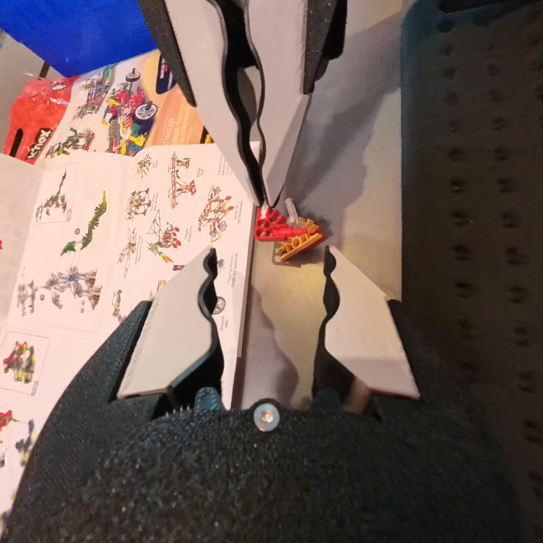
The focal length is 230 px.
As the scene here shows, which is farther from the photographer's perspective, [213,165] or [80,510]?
[213,165]

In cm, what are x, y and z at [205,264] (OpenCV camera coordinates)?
(-3.3, -0.4, 11.3)

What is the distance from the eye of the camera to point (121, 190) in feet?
0.771

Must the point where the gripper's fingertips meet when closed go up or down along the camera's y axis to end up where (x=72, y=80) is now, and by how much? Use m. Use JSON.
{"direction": "up", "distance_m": 0.265}

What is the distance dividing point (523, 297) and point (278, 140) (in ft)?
0.507

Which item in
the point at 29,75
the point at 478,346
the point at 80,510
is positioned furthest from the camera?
the point at 29,75

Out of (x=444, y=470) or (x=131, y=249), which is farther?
(x=131, y=249)

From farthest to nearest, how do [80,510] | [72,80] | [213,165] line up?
[72,80] > [213,165] > [80,510]

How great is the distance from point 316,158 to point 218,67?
0.353ft

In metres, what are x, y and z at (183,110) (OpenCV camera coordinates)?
(-0.088, -0.162, 0.230)

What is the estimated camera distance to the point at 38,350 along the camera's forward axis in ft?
0.760

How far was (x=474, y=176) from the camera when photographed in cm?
14.1

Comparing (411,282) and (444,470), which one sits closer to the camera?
(444,470)

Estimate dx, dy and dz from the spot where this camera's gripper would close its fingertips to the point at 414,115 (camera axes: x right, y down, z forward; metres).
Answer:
(0.102, -0.096, 0.012)

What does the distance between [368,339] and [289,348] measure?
0.331 feet

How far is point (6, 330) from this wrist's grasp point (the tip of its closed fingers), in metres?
0.319

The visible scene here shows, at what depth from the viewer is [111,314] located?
20.9cm

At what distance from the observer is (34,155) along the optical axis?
302mm

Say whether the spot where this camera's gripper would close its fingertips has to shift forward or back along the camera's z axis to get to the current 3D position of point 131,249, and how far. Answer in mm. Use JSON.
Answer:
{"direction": "forward", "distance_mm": 60}

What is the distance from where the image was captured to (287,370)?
0.164m

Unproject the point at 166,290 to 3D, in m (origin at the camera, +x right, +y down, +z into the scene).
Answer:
(-0.044, 0.008, 0.096)

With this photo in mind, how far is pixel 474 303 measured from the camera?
12.6 centimetres

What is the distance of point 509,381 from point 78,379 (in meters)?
0.183

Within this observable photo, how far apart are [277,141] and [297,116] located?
0.049 feet

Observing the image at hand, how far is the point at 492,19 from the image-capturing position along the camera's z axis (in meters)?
0.160

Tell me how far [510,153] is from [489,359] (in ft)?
0.405

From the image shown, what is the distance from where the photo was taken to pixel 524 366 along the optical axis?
0.115 metres
